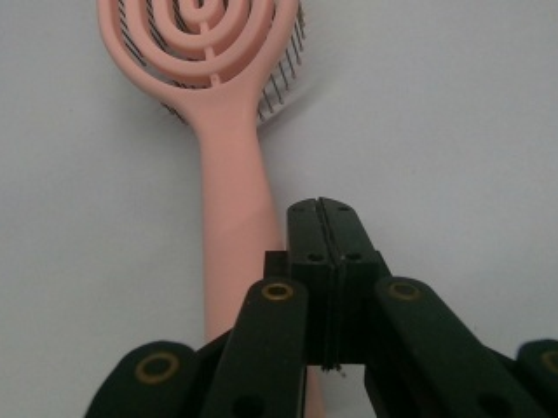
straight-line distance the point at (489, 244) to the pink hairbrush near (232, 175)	9.0cm
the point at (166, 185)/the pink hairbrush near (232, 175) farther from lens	The point at (166, 185)
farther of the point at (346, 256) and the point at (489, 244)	The point at (489, 244)
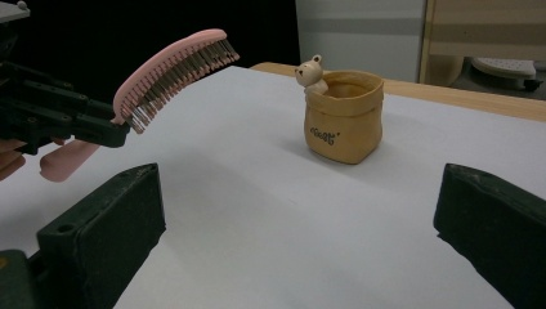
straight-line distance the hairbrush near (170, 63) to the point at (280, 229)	16.2cm
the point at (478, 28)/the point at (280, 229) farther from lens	The point at (478, 28)
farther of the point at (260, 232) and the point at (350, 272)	The point at (260, 232)
